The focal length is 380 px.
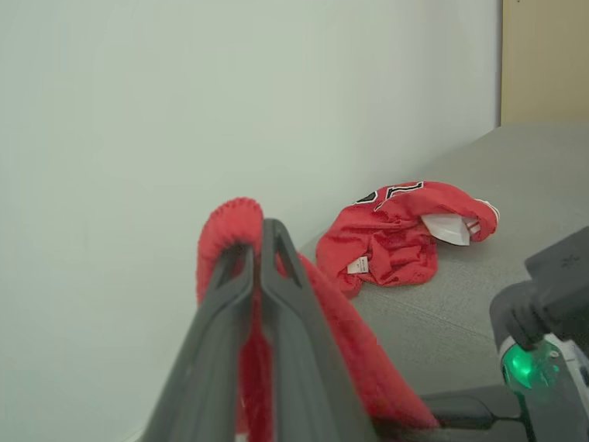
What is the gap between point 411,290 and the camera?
0.55 m

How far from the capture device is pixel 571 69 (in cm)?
118.7

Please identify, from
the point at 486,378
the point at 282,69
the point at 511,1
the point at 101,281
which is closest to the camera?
the point at 486,378

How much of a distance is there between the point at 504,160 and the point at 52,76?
93.4 centimetres

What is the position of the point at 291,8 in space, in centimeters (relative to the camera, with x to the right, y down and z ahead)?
(-0.6, -42.4, 74.6)

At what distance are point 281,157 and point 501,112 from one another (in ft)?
3.17

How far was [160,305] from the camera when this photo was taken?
668 millimetres

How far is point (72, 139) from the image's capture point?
522mm

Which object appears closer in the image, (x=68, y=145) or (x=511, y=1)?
(x=68, y=145)

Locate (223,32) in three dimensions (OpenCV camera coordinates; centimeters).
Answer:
(-12.6, -33.8, 65.9)

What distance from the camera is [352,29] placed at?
87.7 centimetres

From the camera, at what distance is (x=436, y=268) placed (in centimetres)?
56.4

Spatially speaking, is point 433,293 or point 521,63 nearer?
point 433,293

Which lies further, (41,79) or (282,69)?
(282,69)

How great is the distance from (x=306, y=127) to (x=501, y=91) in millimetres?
883

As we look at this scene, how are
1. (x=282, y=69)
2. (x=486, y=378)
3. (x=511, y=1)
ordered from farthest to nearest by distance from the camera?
(x=511, y=1)
(x=282, y=69)
(x=486, y=378)

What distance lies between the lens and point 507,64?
4.236 ft

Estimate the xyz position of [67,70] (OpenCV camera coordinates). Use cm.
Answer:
(-32.4, -21.6, 49.9)

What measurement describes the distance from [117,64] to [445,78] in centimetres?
101.1

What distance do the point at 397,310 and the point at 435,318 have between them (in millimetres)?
52

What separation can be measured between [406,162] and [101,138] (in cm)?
85.8

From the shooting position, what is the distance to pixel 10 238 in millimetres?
487

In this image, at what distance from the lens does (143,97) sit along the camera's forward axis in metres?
0.58
